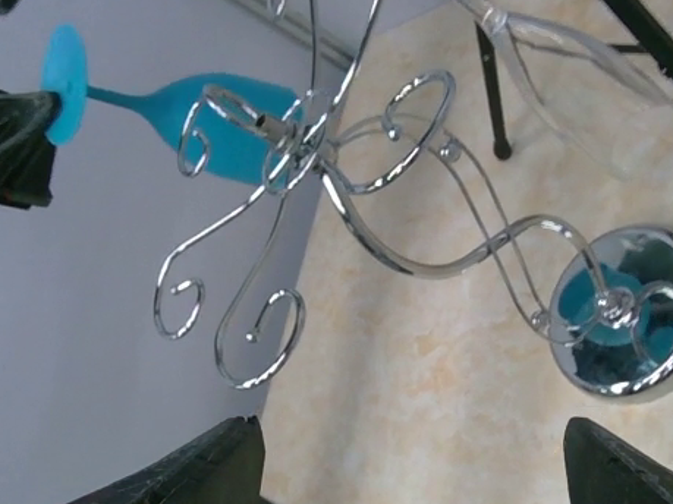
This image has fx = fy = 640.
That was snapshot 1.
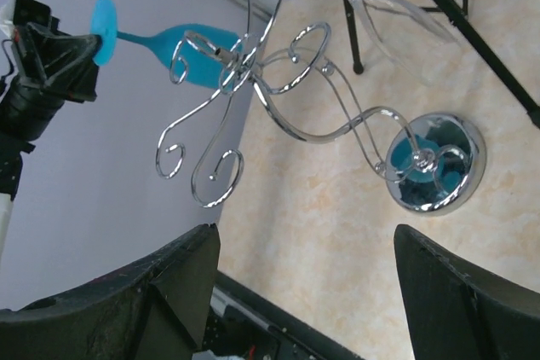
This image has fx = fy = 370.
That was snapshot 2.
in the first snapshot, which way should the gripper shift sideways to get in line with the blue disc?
Left

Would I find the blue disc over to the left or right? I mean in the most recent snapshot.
Left

